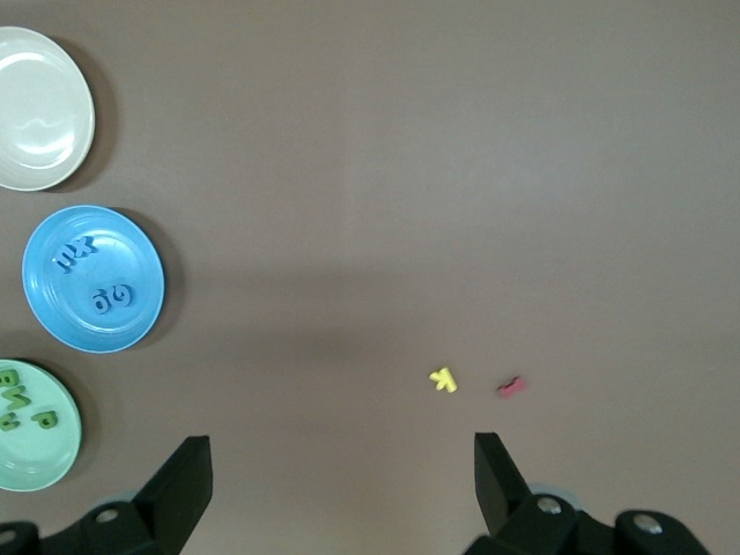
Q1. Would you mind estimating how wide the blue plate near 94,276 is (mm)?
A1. Best guess: 193 mm.

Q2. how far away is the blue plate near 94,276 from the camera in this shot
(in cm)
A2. Its depth is about 60.6 cm.

